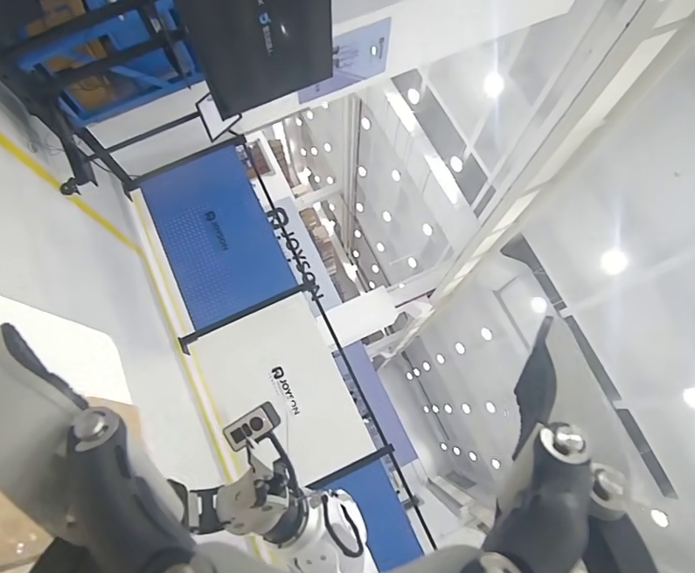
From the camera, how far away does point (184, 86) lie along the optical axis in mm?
3038

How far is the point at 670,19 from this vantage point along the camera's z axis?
13.489 ft

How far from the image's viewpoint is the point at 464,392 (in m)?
7.376

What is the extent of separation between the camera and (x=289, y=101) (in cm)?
346.4

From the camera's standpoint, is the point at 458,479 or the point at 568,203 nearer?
the point at 568,203

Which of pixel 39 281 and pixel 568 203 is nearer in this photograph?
pixel 39 281

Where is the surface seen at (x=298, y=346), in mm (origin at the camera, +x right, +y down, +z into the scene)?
(-376, 461, 3199)

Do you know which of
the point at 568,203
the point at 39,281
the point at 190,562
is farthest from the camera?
the point at 568,203

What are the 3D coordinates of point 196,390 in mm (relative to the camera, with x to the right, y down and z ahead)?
(-1149, 786, 3112)

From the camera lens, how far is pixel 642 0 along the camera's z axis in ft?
13.292

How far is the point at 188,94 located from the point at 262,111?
575 mm

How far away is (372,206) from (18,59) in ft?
17.487

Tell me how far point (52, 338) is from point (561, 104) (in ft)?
18.309

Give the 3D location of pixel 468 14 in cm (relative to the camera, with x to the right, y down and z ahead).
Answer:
(104.8, -236.5, 367.6)

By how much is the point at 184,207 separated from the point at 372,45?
2.065 metres

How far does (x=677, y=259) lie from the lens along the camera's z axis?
4.410 metres

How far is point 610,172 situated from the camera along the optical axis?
5075 mm

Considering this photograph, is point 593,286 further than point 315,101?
Yes

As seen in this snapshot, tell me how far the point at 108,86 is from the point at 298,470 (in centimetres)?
297.0

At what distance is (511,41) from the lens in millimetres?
4765

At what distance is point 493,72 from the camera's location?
5.176 meters

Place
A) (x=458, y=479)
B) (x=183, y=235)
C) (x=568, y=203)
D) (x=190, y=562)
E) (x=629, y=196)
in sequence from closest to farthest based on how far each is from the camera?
1. (x=190, y=562)
2. (x=183, y=235)
3. (x=629, y=196)
4. (x=568, y=203)
5. (x=458, y=479)

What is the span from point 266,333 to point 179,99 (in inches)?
74.02
